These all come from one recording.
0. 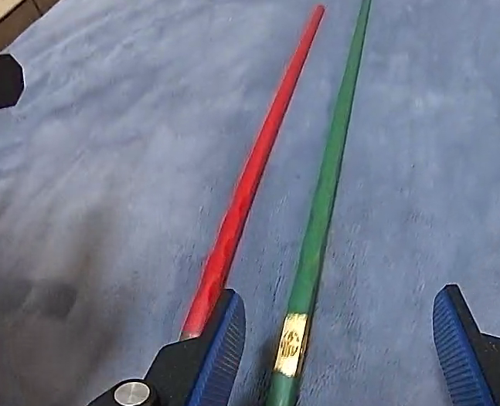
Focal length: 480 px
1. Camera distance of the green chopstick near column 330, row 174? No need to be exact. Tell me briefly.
Depth: 18 centimetres.
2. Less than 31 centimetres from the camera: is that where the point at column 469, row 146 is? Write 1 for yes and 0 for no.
1
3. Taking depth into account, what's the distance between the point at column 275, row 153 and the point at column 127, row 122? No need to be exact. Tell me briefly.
They're about 9 centimetres apart.
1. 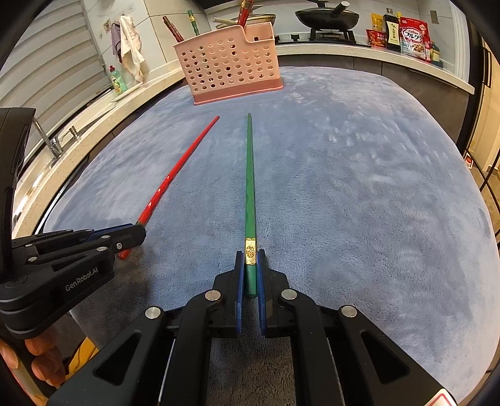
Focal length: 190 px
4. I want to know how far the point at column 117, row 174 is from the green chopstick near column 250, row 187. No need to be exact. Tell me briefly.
My estimate is 23 centimetres.
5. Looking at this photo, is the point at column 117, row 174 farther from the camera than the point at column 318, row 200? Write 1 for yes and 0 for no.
1
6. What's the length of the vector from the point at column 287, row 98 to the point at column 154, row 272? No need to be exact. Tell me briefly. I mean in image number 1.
Roughly 31 centimetres in a straight line.
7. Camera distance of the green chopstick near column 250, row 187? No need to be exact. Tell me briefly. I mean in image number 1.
The green chopstick near column 250, row 187 sits about 17 centimetres away.
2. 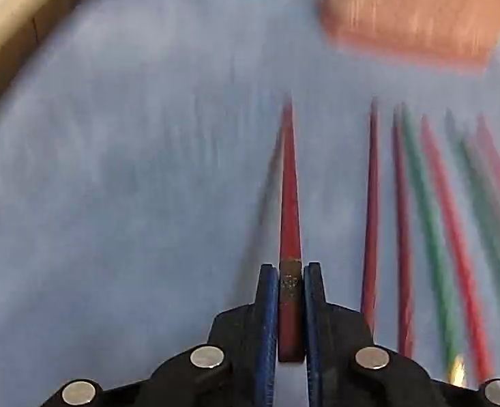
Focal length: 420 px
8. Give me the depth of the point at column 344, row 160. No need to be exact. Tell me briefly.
The depth is 29 centimetres.
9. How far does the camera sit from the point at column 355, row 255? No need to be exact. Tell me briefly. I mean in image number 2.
About 25 centimetres.
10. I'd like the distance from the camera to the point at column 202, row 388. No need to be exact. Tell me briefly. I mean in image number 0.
It's roughly 9 centimetres from the lens.
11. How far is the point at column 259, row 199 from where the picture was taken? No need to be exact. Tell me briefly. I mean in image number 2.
Roughly 26 centimetres from the viewpoint.
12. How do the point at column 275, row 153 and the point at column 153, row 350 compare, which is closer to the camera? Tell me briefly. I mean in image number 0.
The point at column 153, row 350 is closer.
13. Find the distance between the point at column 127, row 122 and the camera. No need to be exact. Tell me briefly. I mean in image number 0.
I'd say 25 centimetres.
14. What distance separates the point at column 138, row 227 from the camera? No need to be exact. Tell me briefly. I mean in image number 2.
24 centimetres, roughly.
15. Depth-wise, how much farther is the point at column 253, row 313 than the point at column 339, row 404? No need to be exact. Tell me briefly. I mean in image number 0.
Around 3 centimetres deeper.
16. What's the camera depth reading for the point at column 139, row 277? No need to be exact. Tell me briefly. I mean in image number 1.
13 centimetres from the camera.
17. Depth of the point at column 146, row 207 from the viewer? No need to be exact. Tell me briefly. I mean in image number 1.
Around 18 centimetres.
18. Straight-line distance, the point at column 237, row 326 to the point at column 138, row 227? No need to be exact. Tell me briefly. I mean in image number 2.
I'd say 16 centimetres.
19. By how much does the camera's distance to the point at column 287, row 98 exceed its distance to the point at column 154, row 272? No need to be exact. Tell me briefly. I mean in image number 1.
It's 15 centimetres farther away.
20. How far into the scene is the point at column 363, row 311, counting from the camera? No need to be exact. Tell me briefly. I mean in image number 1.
The point at column 363, row 311 sits about 9 centimetres away.
